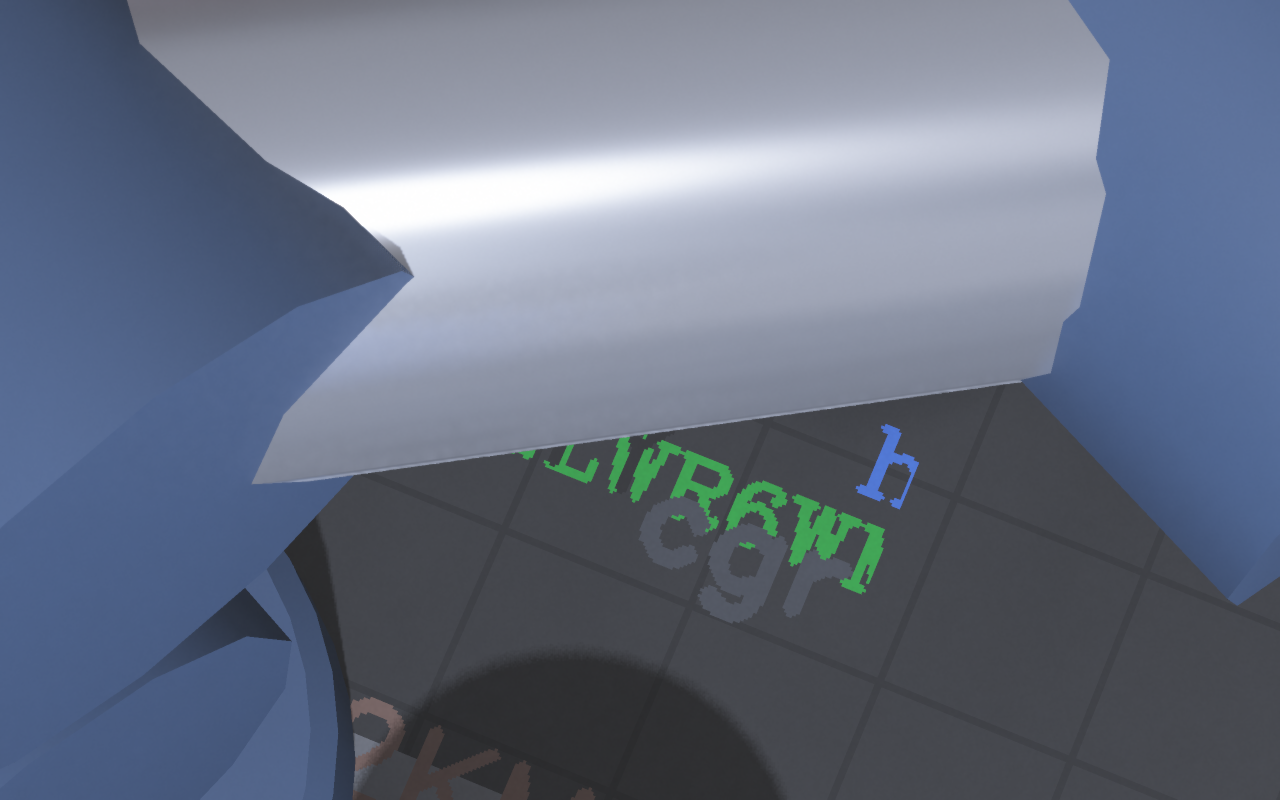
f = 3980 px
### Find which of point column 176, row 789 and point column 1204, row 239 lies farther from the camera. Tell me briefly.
It's point column 176, row 789.

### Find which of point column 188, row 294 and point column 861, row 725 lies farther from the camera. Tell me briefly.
It's point column 861, row 725.

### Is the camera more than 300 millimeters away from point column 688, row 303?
yes

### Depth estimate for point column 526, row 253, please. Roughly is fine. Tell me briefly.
It's roughly 435 millimeters from the lens.

